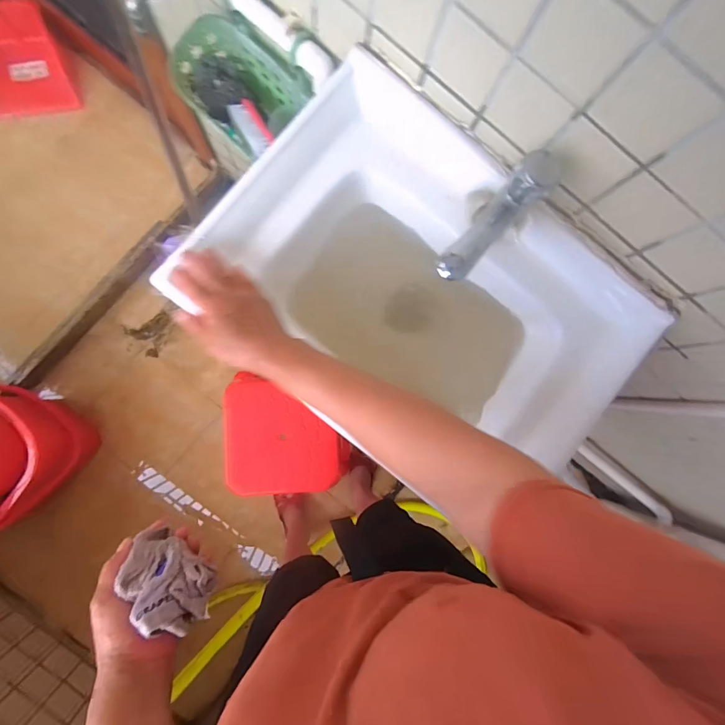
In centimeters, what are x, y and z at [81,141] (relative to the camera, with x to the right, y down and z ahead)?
(-89.9, -70.7, 120.2)

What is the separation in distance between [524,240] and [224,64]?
1.737 ft

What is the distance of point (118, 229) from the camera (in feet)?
3.591

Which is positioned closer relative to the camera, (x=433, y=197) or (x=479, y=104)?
(x=479, y=104)

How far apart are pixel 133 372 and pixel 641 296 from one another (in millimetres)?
1260

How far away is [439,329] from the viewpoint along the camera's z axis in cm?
55.8

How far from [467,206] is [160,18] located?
2.206 feet

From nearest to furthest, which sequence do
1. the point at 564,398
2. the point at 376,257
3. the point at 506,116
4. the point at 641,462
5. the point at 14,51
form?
the point at 506,116
the point at 564,398
the point at 376,257
the point at 641,462
the point at 14,51

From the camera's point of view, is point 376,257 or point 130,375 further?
point 130,375

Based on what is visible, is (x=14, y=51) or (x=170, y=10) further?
(x=14, y=51)

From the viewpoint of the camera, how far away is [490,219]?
0.389m

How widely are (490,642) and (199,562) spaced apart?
298 millimetres

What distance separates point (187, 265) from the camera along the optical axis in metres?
0.398

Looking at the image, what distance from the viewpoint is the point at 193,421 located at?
1.163 meters

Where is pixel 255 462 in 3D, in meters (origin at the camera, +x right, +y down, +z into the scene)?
(-0.246, 0.232, 0.869)

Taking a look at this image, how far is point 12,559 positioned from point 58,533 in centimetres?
11.1

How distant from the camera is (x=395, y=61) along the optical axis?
429mm

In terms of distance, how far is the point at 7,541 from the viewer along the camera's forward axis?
3.361 feet

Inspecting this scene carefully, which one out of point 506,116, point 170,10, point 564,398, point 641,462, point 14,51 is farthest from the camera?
point 14,51

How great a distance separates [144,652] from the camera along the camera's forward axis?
0.319 metres

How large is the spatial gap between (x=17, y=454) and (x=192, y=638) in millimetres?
667

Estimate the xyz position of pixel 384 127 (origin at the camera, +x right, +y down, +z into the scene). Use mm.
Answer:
(28, -297, 474)

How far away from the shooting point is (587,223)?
440 millimetres
